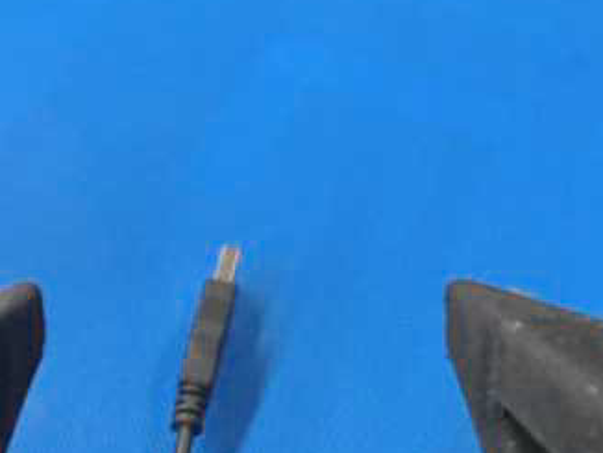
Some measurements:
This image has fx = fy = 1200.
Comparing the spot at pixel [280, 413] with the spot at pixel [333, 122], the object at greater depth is the spot at pixel [333, 122].
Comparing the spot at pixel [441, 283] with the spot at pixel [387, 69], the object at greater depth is the spot at pixel [387, 69].
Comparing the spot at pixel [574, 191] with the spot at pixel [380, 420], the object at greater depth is the spot at pixel [574, 191].
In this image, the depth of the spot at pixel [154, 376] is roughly 27 cm.
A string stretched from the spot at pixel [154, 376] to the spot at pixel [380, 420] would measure 5 cm.
